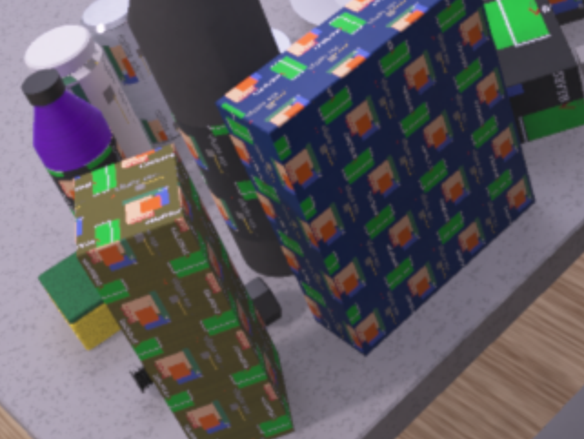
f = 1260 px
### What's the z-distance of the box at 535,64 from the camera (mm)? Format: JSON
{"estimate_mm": 962}

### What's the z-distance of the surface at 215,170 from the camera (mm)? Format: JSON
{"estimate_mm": 905}

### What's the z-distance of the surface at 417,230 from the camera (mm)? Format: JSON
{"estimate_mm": 869}

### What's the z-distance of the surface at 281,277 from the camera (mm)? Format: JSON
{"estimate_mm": 973}

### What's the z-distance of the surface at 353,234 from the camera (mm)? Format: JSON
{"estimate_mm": 830}

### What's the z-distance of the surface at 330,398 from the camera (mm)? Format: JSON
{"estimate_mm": 873}

